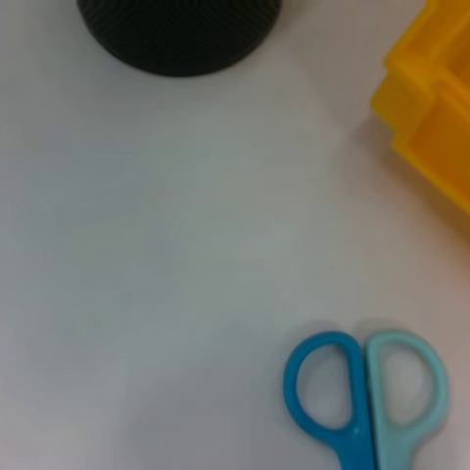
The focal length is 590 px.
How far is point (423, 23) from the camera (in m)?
0.148
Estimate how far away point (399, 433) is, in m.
0.191
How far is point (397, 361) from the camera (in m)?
0.200
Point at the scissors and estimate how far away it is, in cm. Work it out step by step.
Pixel: (373, 443)
Edges: (285, 399), (448, 399)
Size in pixels = 448 − 285 = 163 px
Real size ≈ 5.3 cm
Distance from the camera = focal length × real size / size in pixels = 590 × 5.3 / 163 = 19.2 cm
